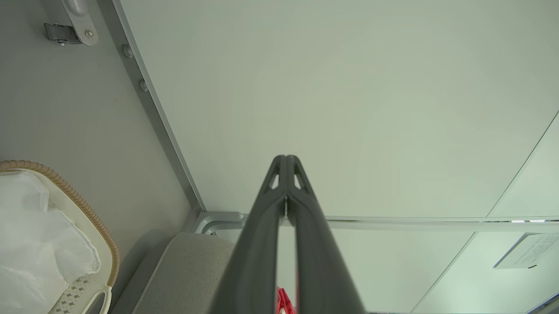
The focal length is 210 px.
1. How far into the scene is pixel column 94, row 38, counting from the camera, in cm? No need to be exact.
44 cm
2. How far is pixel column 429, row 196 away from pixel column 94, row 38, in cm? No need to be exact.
104 cm
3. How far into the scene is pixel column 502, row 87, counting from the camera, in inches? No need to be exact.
19 in
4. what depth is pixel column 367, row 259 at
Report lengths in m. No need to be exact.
0.94 m
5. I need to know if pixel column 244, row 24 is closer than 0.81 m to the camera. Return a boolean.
true
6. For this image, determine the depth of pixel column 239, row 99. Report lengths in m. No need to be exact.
0.61 m
